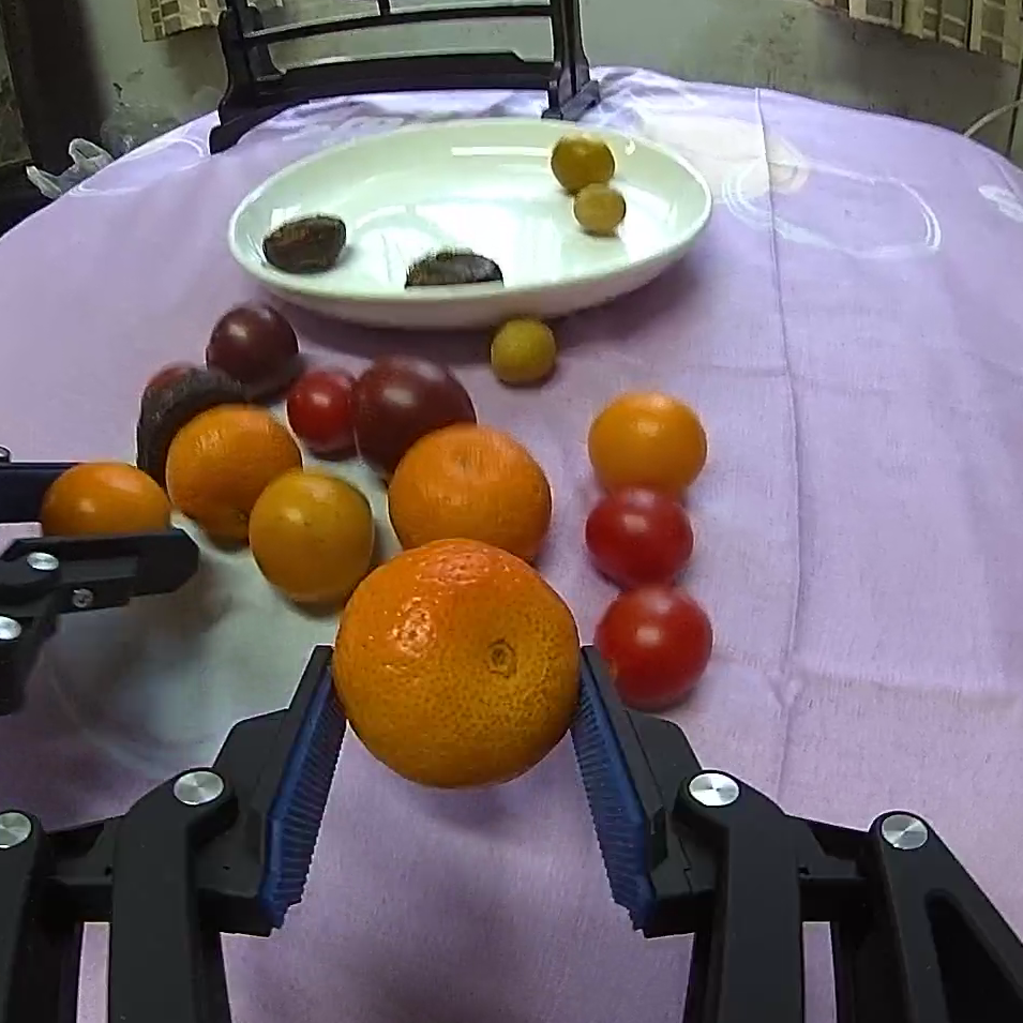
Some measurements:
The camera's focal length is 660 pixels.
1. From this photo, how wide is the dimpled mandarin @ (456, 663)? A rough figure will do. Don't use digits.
Forty-one millimetres
